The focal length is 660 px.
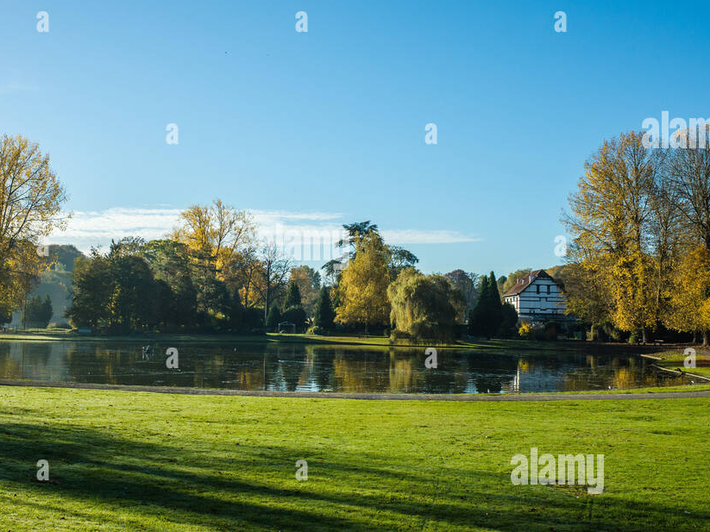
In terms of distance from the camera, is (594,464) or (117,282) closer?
(594,464)

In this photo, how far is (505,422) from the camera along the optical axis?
1619 cm

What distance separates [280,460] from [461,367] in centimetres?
2842

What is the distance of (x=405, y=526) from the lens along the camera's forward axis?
24.8 ft

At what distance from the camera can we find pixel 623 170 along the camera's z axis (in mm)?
52905

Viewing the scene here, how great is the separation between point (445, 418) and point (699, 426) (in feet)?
19.4

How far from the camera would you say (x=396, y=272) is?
76.2m

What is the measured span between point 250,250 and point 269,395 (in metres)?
57.0

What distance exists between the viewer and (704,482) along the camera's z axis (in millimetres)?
10245

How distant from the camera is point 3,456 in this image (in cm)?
977

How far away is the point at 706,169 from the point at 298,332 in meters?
43.4

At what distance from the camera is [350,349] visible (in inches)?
2089

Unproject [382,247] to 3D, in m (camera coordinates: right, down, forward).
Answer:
(3.17, -2.21, 79.51)

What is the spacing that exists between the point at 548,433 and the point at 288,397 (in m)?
8.79

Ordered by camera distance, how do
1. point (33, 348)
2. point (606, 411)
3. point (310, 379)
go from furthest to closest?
point (33, 348)
point (310, 379)
point (606, 411)

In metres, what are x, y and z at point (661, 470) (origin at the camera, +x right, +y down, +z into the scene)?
(5.00, 3.37, 11.09)

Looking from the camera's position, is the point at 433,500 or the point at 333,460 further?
the point at 333,460

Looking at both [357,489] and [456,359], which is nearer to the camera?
[357,489]

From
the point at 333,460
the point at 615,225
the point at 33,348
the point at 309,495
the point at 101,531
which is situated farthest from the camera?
the point at 615,225

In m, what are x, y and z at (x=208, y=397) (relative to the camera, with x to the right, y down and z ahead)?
(-4.53, 4.07, 19.74)

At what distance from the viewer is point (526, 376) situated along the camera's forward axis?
3373 centimetres

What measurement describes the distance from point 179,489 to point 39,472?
2.10 m

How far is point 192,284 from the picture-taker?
64.6 m
